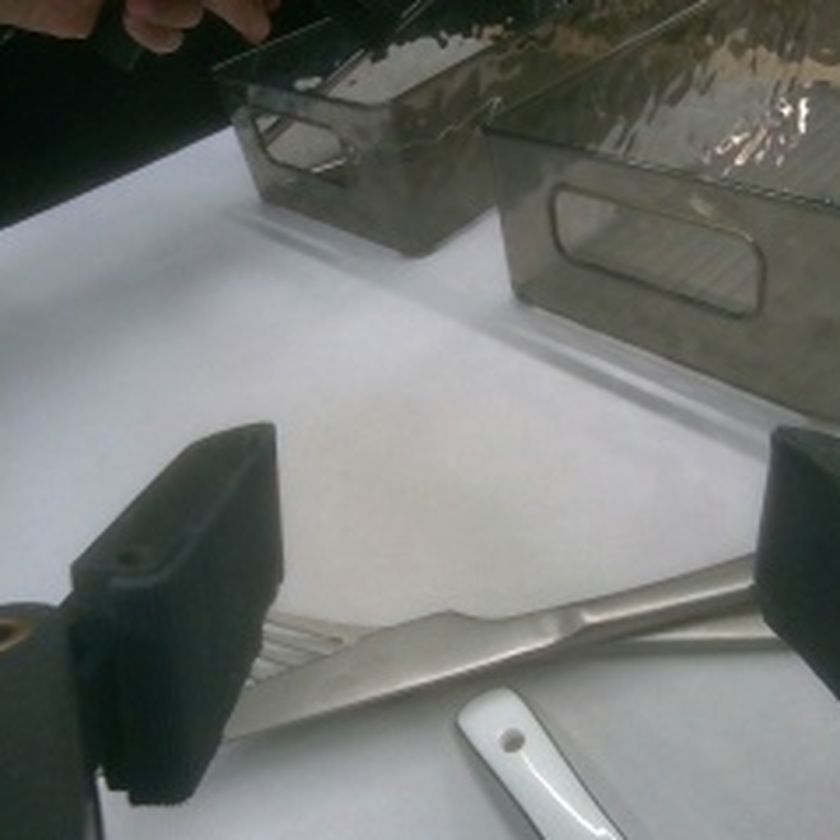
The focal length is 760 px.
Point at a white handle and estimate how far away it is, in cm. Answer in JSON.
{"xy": [505, 733], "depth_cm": 18.0}
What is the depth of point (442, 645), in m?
0.195
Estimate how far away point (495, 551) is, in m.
0.233
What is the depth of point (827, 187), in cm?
34.8
